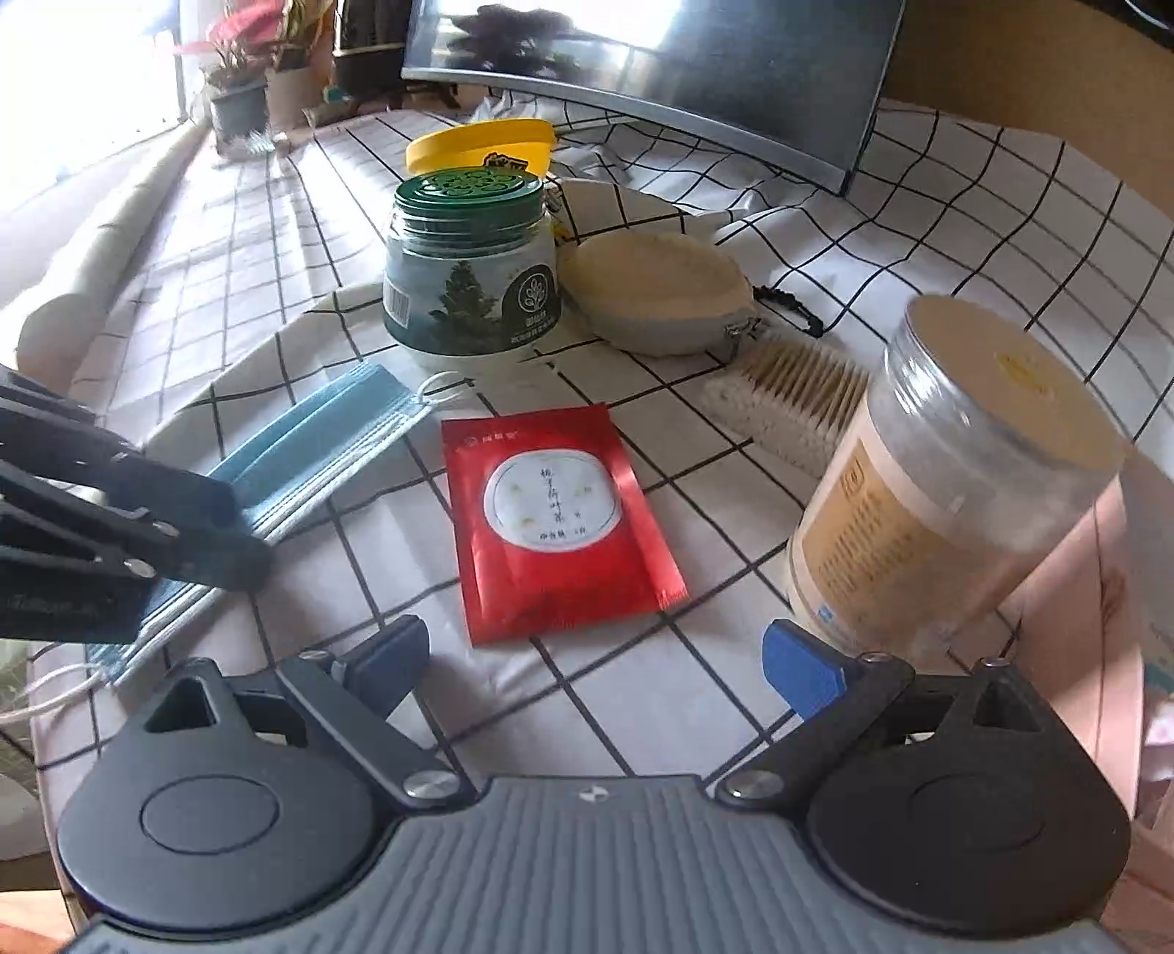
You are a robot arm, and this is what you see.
Given the red packet and the large black monitor, return the one closer to the camera.
The red packet.
will need to grip the red packet, how wide is it
Measure in cm. A rough figure will do. Say it as you would aloud.
Six centimetres.
In this picture, how far from the camera is the white grid-patterned cloth in cm? A rough figure will do. Say it as you would aloud.
Twenty-five centimetres.
